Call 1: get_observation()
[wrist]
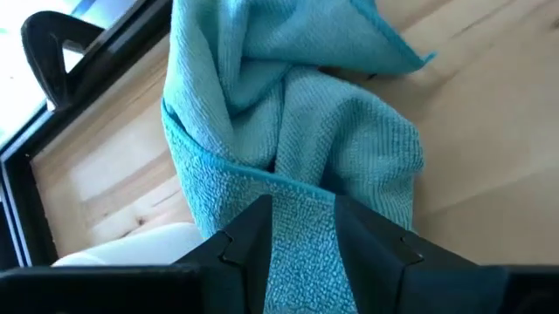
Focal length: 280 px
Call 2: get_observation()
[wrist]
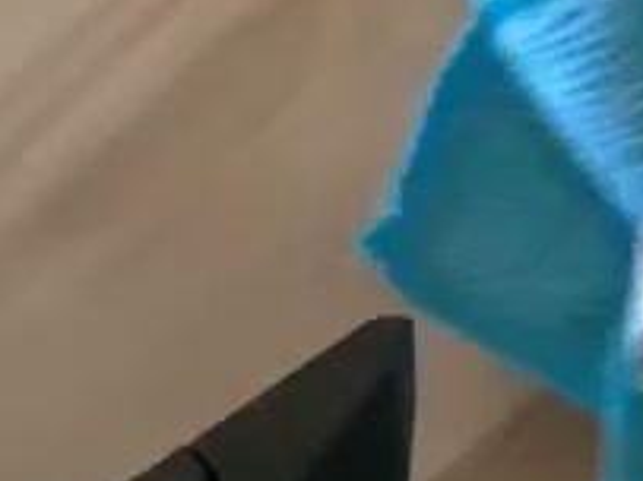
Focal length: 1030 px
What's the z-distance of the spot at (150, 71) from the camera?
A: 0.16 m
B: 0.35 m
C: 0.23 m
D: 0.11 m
A: 0.16 m
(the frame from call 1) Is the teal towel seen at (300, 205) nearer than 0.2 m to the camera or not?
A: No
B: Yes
B: Yes
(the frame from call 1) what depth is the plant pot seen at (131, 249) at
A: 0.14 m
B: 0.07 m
A: 0.14 m
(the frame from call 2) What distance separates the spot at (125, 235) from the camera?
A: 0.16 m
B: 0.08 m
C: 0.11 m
A: 0.16 m
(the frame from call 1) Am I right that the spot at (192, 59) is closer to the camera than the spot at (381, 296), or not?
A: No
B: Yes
A: No
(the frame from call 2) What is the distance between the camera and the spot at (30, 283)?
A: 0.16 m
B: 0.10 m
A: 0.16 m
